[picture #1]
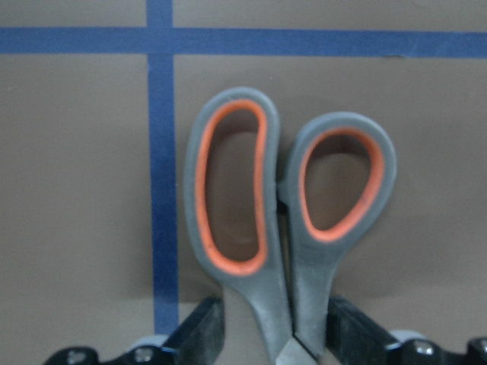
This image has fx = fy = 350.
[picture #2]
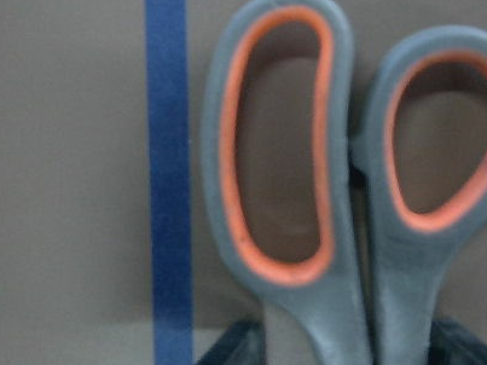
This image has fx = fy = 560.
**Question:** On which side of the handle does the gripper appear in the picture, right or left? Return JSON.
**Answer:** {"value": "left"}

